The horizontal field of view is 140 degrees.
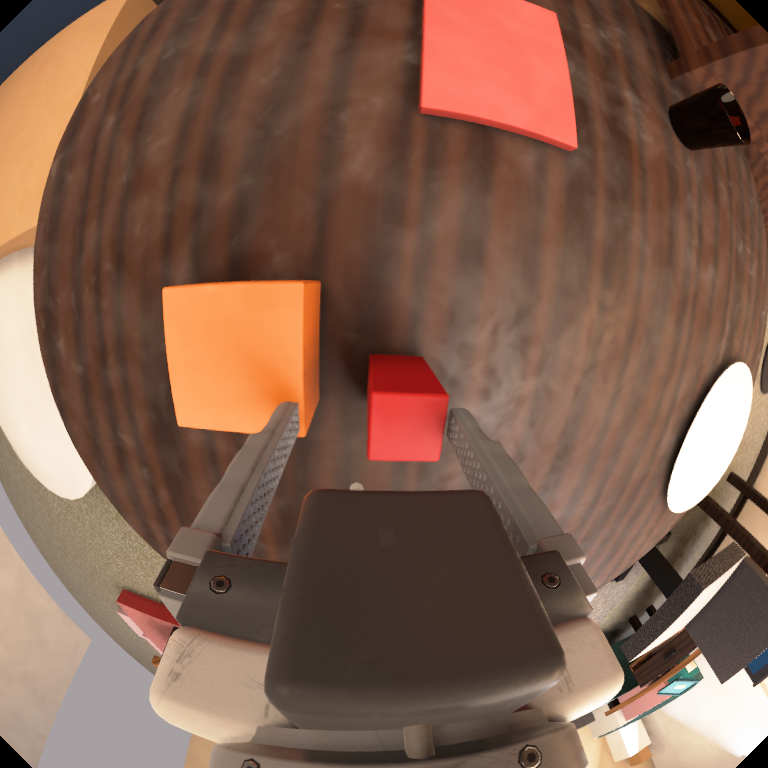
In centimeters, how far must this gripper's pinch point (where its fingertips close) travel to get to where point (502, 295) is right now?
13.6

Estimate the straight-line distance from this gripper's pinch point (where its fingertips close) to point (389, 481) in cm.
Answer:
11.8

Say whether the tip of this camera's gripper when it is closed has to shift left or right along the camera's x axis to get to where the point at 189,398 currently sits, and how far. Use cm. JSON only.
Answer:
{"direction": "left", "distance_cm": 11.5}

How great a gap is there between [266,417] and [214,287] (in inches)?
3.17

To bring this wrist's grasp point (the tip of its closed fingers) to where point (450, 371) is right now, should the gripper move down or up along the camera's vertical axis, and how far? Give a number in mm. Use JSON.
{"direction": "up", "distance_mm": 29}

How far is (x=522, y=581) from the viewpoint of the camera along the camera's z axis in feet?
0.10

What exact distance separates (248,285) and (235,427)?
0.09 m

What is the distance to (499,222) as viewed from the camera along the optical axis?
199mm

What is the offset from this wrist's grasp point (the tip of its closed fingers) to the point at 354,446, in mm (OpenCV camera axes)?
(-19, 32, 84)

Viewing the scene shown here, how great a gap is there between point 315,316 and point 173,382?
10.2 centimetres

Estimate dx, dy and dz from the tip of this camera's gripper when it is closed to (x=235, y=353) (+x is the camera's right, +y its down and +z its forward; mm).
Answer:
(-78, -36, -6)

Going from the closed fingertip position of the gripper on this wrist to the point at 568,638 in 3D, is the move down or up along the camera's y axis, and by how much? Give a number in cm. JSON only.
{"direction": "down", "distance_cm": 2.7}

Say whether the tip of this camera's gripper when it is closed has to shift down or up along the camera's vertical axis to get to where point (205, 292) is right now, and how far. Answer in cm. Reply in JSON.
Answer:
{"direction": "up", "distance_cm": 7.0}

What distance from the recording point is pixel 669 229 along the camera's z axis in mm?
196

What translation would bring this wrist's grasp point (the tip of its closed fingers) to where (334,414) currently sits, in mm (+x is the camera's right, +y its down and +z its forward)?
(-33, 5, 74)

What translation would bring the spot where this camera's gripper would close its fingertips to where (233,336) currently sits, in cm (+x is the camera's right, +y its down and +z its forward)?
(-7.8, -4.5, -0.9)

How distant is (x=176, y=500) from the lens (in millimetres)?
267

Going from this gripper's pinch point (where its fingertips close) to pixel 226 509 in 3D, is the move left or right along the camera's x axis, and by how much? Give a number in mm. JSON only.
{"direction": "left", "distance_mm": 41}

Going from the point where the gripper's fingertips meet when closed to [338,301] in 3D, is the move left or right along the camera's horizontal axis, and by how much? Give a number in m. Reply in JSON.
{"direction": "left", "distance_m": 0.027}

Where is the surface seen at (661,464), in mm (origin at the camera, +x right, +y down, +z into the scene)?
(368, 107, 291)
